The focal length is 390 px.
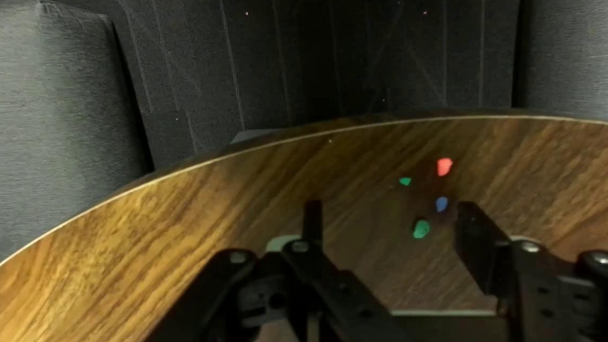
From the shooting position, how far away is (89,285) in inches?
7.28

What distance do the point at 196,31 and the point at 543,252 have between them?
116.1 cm

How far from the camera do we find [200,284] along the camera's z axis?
0.337ft

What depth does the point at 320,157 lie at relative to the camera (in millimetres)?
165

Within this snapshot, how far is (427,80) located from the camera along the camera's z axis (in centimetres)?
114.2

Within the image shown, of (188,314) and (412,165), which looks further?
(412,165)

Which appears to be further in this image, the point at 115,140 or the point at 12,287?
the point at 115,140

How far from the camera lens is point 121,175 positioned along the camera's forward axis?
98.2 cm

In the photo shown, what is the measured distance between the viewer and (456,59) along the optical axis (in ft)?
3.671

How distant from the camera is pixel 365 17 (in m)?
1.091

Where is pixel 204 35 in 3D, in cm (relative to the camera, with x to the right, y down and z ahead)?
(-28.2, -38.6, 113.6)

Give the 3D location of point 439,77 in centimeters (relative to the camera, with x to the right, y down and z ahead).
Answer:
(39.5, -27.2, 113.8)

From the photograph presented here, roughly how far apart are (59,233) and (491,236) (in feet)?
0.582

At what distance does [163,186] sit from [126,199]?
1.8cm

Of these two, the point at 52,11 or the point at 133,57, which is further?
the point at 133,57

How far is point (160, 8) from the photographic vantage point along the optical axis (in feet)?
3.663

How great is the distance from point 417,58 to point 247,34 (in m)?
0.487
